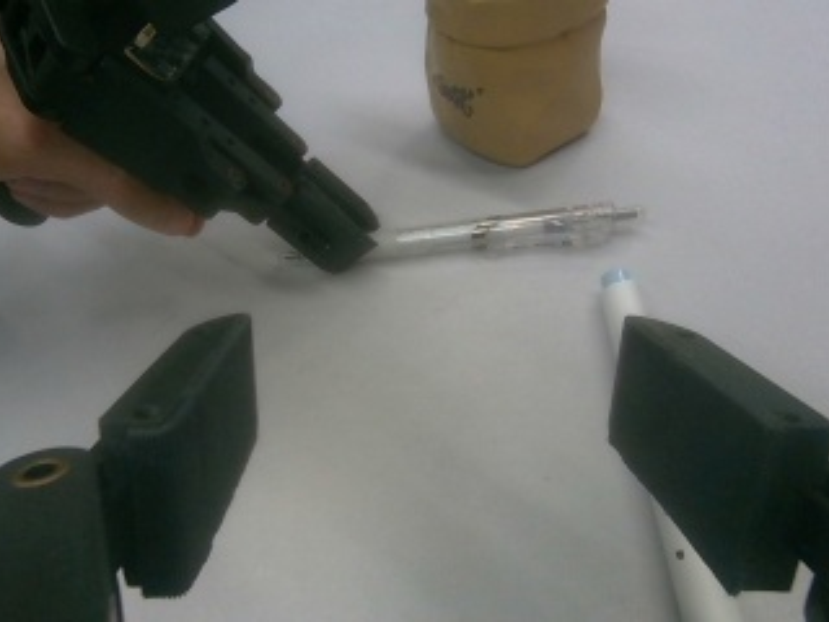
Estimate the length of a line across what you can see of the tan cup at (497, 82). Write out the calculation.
Real span: about 7.8 cm
Endpoints: (428, 82), (599, 82)
Span in the image = 599 - 428 = 171 px
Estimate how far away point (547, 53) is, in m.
0.224
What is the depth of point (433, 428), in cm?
18.3
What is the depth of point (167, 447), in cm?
6.6
